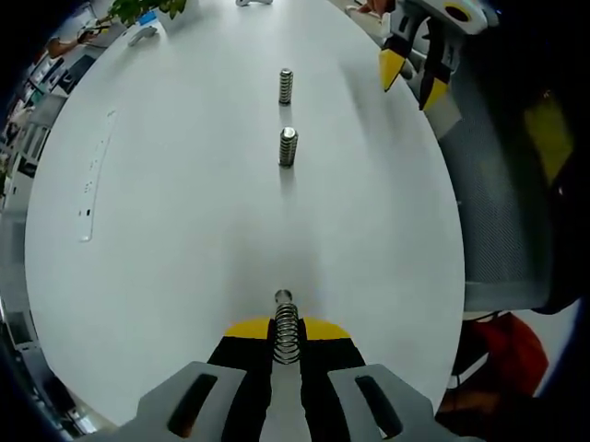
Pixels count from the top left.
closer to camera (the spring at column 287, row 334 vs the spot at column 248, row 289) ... the spring at column 287, row 334
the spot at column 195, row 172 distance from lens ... 204mm
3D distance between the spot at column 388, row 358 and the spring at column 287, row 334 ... 185mm
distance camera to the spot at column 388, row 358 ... 183mm
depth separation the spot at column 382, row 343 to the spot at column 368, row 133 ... 37mm
